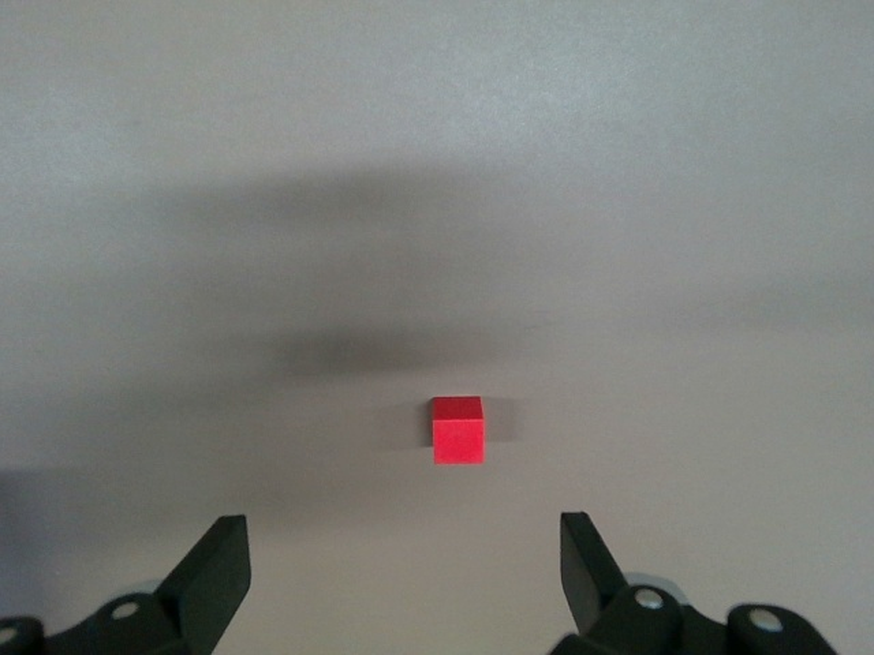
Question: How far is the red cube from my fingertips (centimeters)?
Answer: 20.0 centimeters

